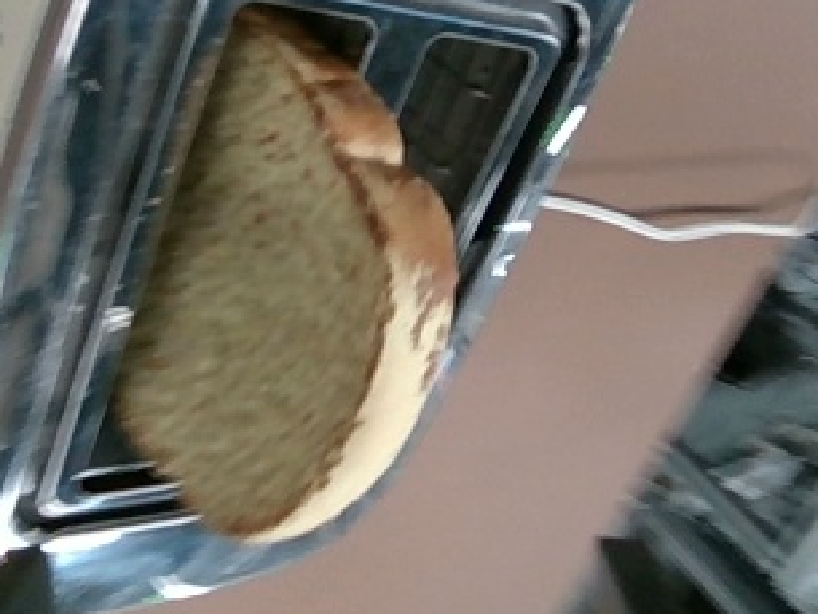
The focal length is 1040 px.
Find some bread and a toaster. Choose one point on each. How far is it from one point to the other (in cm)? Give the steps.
Bread: at (288, 282), depth ≈ 21.2 cm
Toaster: at (14, 81), depth ≈ 20.2 cm
Difference in the image plane ≈ 6.6 cm
Depth difference = 21.2 − 20.2 = 1.0 cm
Total distance = √(difference in the image plane² + depth difference²) = √(6.6² + 1.0²) = 6.7 cm
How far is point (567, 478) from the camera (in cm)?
81.4
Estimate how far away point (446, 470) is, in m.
0.708
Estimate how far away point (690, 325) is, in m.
0.782
